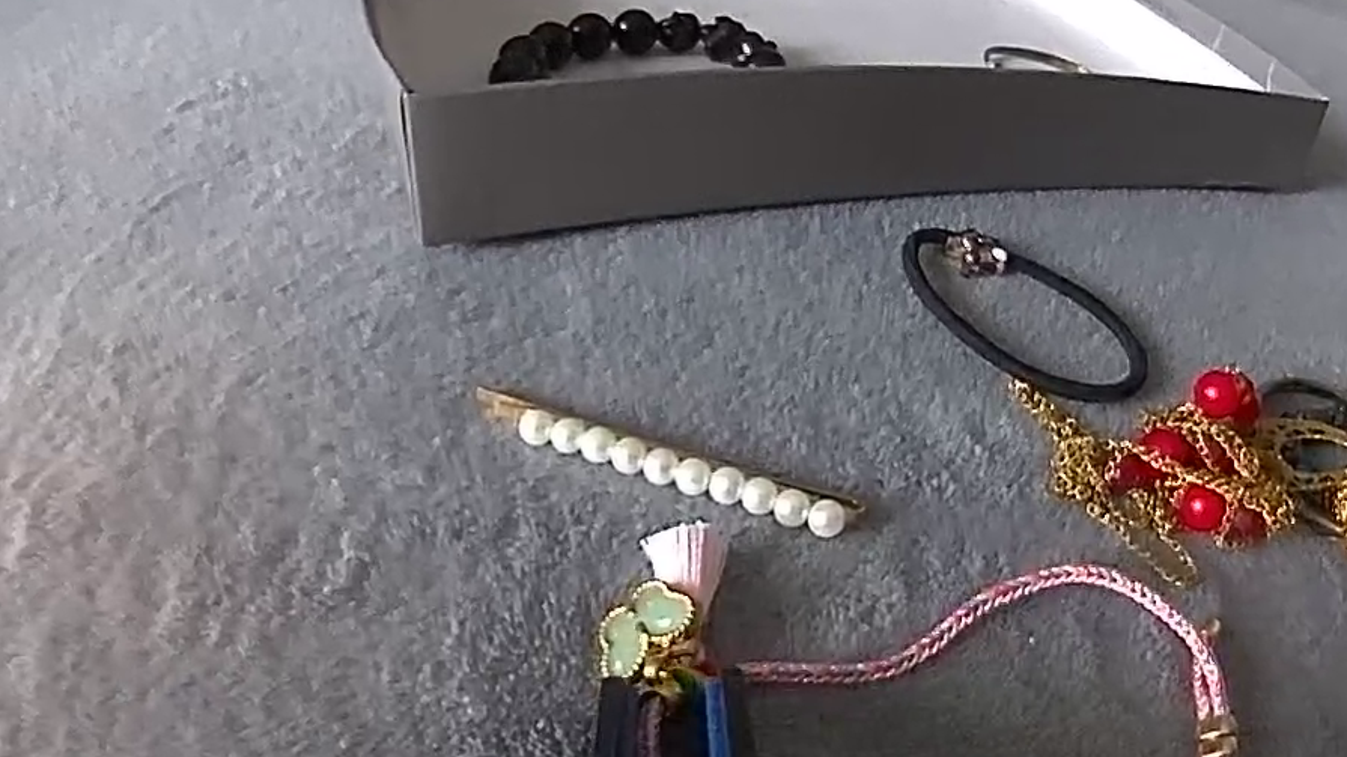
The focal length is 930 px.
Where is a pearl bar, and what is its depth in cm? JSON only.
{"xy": [629, 455], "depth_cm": 15.1}
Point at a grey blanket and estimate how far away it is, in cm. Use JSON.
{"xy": [18, 563], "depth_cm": 12.6}
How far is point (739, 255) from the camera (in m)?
0.20
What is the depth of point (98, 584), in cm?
12.6
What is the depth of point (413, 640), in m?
0.13
